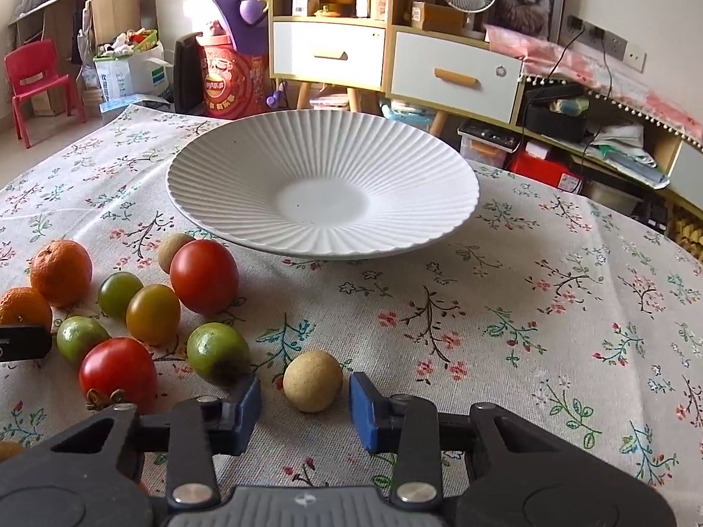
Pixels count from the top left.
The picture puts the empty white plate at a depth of two hundred fifty millimetres.
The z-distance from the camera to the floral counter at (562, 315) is one hundred ninety-two millimetres.
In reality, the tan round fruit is twenty-four millimetres wide.
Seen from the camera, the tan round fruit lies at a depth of one hundred forty-eight millimetres.
